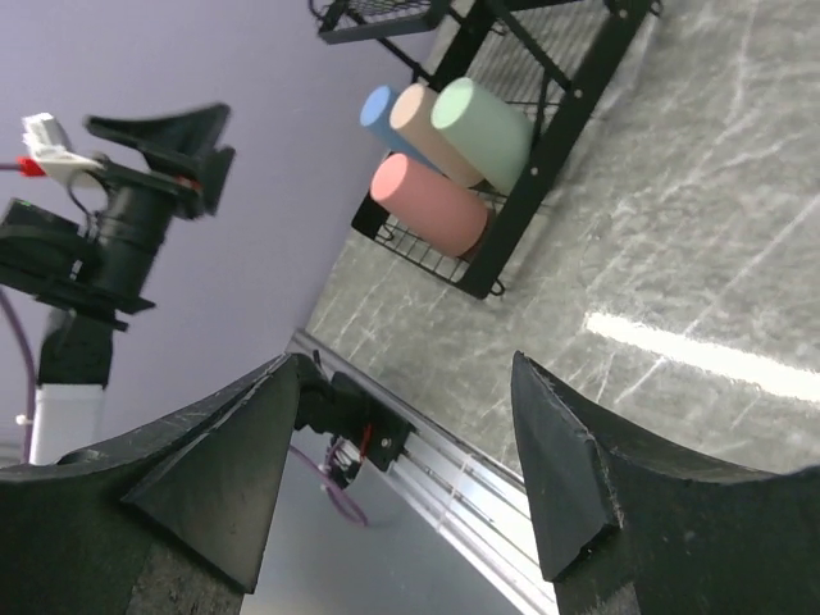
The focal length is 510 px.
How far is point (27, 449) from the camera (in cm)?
46.8
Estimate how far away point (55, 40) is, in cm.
64.7
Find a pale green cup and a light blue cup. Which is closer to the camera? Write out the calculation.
Pale green cup: at (491, 133), depth ≈ 52.4 cm
Light blue cup: at (374, 115), depth ≈ 64.9 cm
Compare the depths: 52.4 < 64.9
Closer: pale green cup
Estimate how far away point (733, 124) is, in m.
0.46
